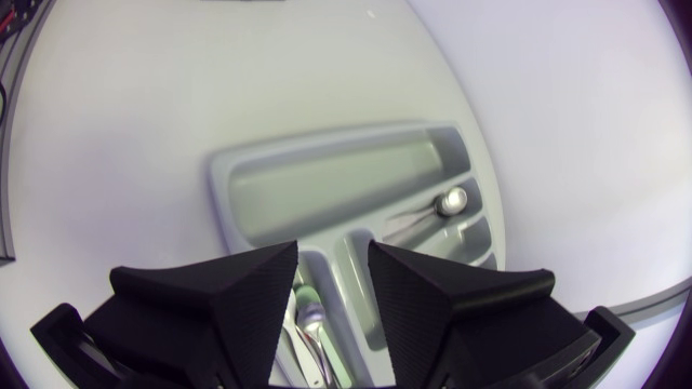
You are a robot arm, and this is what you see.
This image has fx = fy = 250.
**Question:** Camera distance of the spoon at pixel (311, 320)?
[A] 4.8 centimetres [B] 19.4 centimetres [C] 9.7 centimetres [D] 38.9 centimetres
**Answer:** B

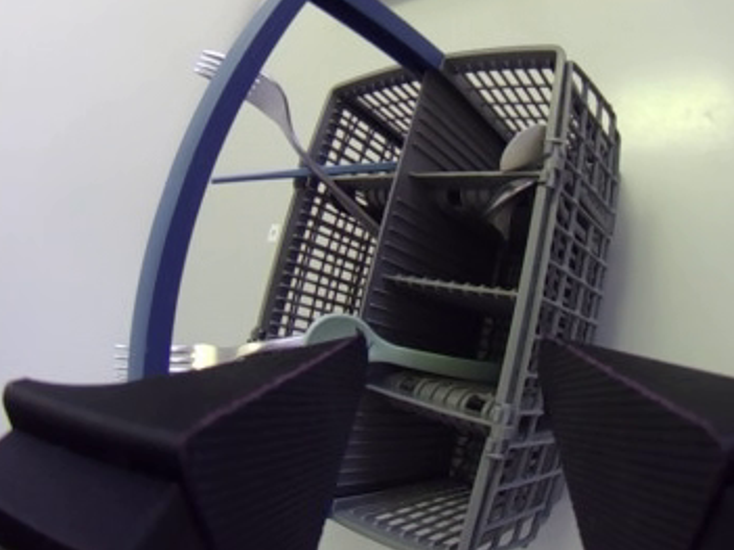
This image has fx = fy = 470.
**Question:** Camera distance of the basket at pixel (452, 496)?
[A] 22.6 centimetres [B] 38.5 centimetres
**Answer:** A

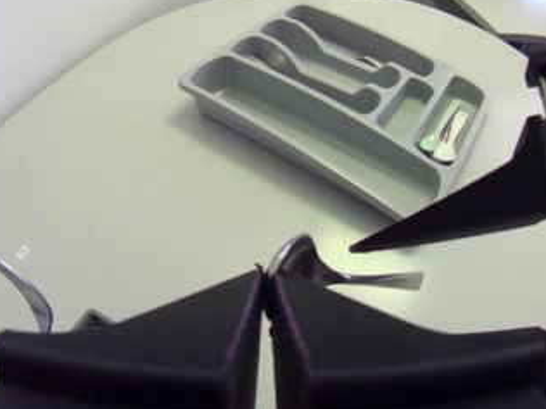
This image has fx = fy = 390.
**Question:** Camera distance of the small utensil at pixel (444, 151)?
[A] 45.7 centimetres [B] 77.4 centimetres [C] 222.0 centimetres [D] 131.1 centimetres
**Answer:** A

